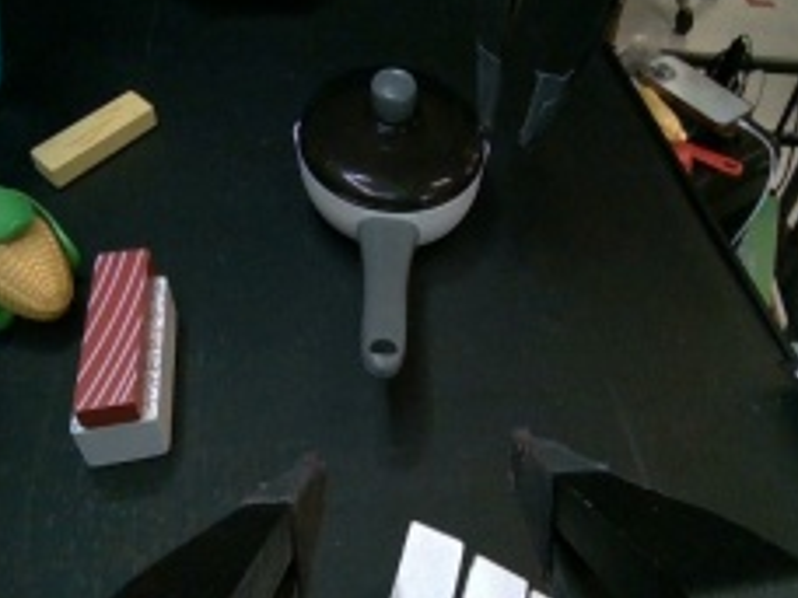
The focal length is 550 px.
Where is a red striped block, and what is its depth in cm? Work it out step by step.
Position in the image: (113, 340)
Edges: (86, 335), (145, 339)
Size in the image = sqrt((145 - 86)**2 + (339 - 335)**2) = 59 px
Real size ~ 2.6 cm
Depth = focal length * real size / size in the image = 550 * 2.6 / 59 = 24.2 cm
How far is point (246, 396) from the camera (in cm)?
26.5
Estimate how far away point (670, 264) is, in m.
0.337
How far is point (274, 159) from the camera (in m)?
0.353
